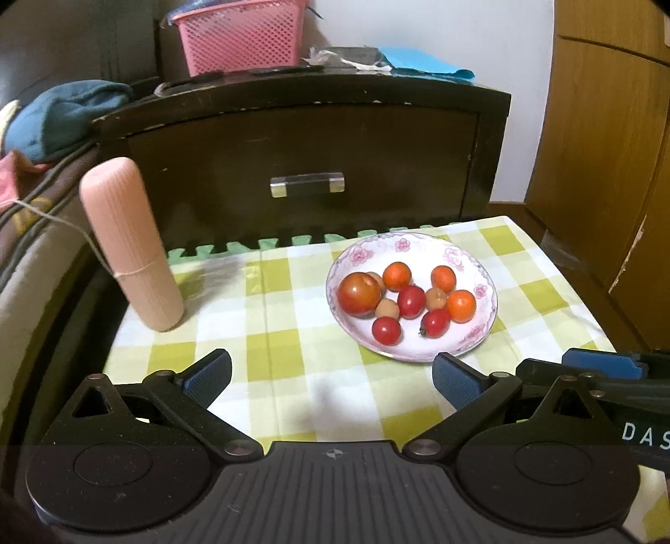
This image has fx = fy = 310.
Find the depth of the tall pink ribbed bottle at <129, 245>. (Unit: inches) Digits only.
9.1
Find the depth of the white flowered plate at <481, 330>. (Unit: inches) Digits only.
11.0
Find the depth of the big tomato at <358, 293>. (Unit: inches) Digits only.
11.7
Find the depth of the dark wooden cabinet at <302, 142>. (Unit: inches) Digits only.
13.7
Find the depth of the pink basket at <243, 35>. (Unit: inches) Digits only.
16.1
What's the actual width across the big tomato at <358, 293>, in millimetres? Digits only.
42
